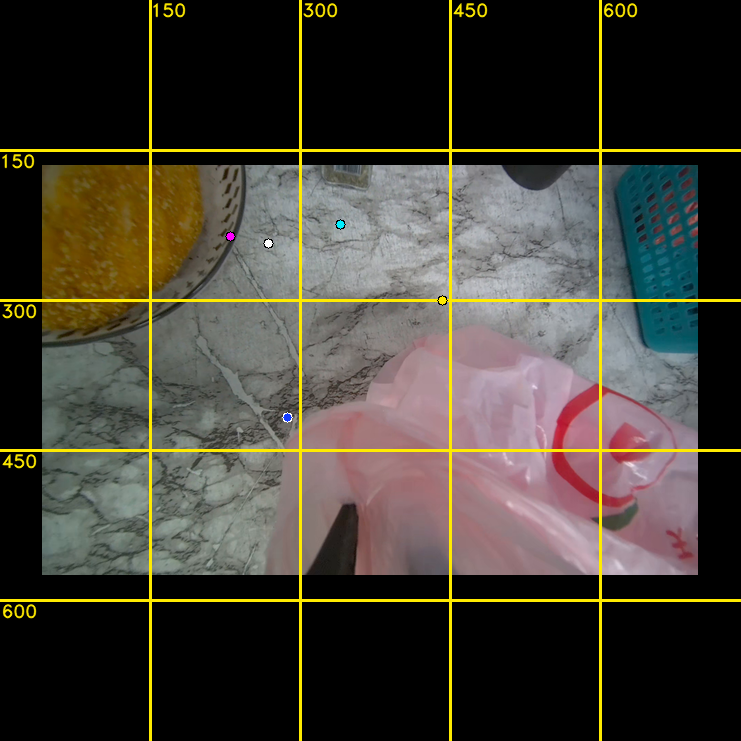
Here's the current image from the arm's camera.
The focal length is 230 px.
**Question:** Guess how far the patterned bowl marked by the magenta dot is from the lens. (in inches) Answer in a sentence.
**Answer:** That's 5.8 inches.

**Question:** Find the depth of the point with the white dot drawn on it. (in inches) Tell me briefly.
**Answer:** 7.2 inches or so.

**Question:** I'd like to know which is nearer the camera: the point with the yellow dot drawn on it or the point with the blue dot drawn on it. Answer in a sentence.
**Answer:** The point with the blue dot drawn on it is nearer.

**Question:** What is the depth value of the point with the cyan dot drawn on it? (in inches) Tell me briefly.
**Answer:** Close to 7.7 inches.

